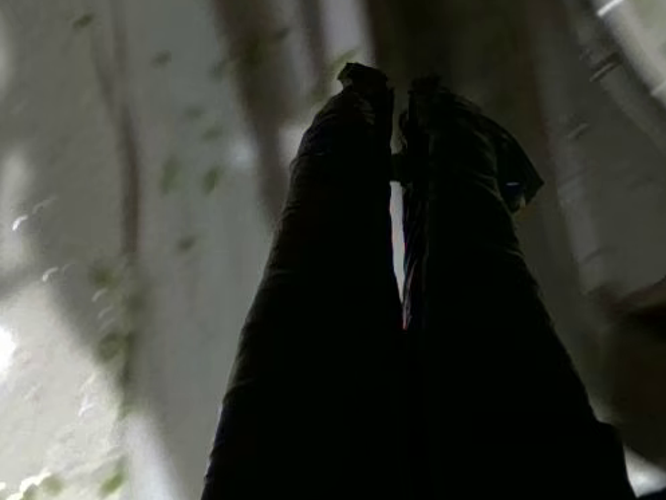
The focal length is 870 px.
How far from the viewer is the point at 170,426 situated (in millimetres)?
364

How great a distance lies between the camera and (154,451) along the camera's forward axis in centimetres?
36.2

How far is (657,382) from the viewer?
25.2 centimetres

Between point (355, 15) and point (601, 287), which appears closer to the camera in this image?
point (601, 287)

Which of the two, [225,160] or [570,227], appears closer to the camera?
[570,227]

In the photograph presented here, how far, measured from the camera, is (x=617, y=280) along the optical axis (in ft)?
0.845

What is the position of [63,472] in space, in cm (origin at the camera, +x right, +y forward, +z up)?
(-10.8, 35.0, -8.8)

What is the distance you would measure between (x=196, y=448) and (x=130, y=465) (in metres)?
0.028

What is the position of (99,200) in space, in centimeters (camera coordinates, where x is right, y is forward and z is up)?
(-9.2, 34.0, 2.0)

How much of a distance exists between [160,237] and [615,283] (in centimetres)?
17.9

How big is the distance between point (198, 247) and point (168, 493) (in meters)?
0.103

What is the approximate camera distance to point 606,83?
0.245 meters

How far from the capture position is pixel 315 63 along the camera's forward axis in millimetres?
367

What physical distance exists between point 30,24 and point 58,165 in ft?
0.181

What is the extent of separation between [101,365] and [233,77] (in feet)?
0.421

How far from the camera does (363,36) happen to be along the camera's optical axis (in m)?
0.376

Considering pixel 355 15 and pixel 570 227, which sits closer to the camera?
pixel 570 227

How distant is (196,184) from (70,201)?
0.051m

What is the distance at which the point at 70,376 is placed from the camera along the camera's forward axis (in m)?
0.345

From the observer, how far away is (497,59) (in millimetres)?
244

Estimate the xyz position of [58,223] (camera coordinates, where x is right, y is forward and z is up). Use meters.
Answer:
(-0.107, 0.335, 0.011)
